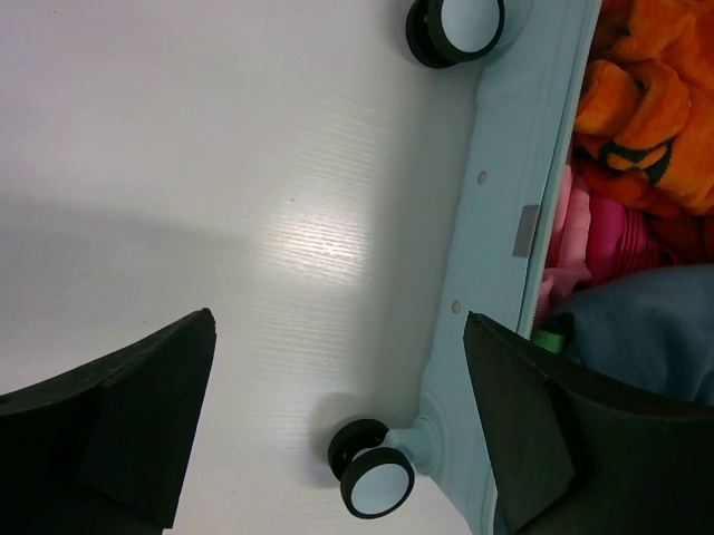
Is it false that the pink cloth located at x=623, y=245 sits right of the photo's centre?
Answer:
no
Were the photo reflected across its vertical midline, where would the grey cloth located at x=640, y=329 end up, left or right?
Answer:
left
